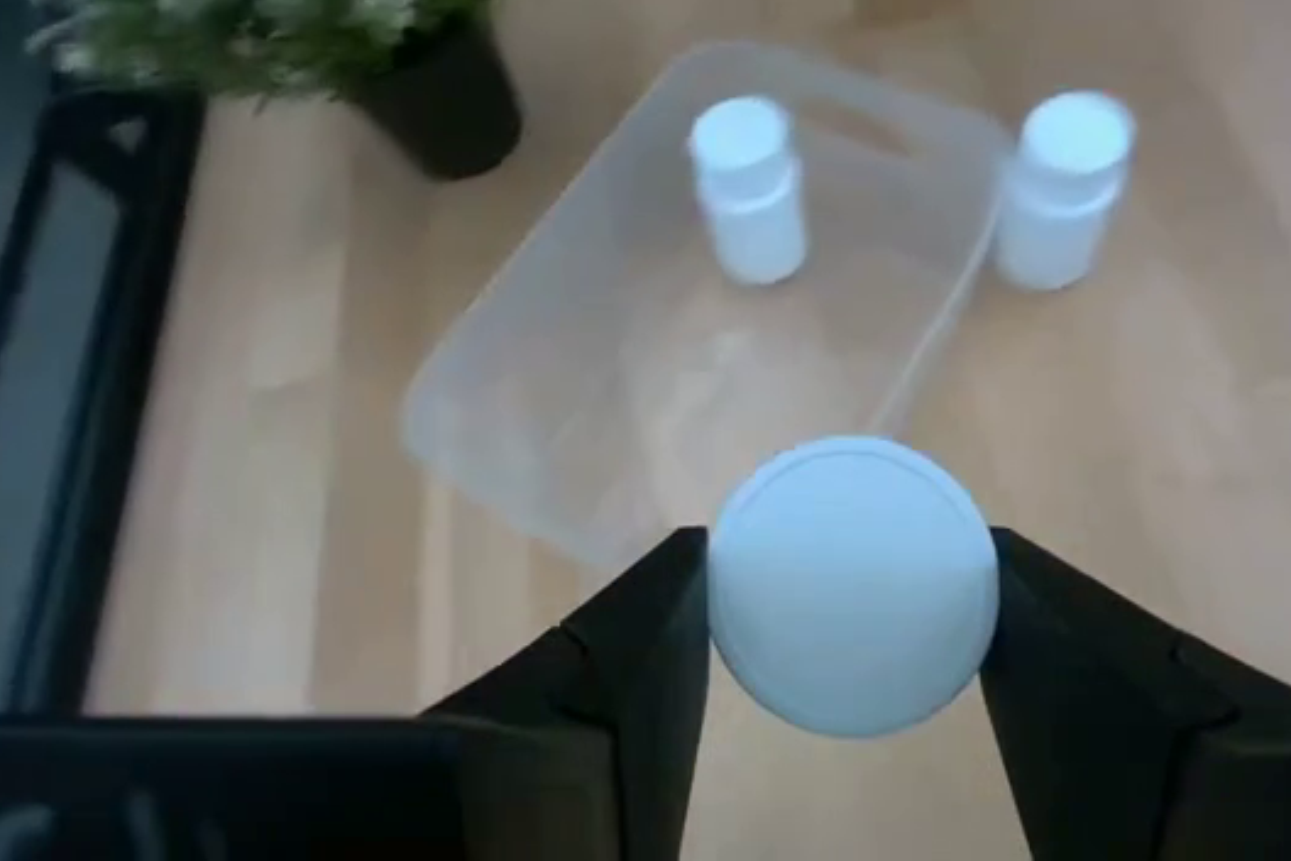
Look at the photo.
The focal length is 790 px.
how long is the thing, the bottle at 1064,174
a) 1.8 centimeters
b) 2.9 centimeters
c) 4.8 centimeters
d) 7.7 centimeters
d

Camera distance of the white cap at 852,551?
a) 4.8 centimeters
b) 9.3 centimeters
b

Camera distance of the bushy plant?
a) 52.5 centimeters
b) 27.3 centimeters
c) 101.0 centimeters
b

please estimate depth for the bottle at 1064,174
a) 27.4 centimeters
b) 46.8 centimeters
a

